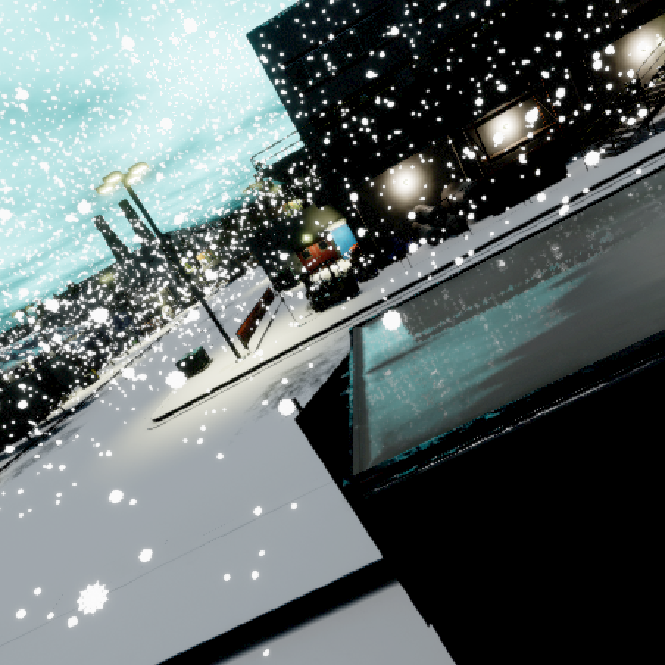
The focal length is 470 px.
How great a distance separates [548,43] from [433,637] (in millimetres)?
32164

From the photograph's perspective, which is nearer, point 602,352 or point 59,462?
point 602,352

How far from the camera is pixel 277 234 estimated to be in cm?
3861

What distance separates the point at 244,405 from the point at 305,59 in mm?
21526

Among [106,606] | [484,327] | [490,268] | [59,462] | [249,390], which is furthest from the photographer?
[59,462]

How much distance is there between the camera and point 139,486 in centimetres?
1596

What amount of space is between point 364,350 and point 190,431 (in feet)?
51.7

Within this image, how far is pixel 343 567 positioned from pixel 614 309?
6021 mm

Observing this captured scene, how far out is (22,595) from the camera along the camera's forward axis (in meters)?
13.1

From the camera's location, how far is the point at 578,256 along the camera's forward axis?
3.50m

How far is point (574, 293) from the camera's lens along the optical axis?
3.00m

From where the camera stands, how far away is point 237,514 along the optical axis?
35.6 ft

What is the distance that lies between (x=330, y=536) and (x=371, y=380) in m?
5.42

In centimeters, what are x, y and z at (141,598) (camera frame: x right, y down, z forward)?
(-367, 514, 935)

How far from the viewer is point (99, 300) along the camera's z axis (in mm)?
75351

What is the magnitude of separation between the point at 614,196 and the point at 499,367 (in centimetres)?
281

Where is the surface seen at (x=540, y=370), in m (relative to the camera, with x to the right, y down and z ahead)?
(1.10, 0.20, 2.43)

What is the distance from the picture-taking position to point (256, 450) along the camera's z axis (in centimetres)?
1344

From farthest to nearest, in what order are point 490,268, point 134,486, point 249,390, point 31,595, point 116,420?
point 116,420 → point 249,390 → point 134,486 → point 31,595 → point 490,268

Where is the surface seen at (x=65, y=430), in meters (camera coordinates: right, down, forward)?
(-18.89, 6.94, 34.42)

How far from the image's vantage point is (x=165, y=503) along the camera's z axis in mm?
13513

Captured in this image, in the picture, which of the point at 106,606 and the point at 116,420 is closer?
the point at 106,606

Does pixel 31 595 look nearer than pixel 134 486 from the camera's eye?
Yes
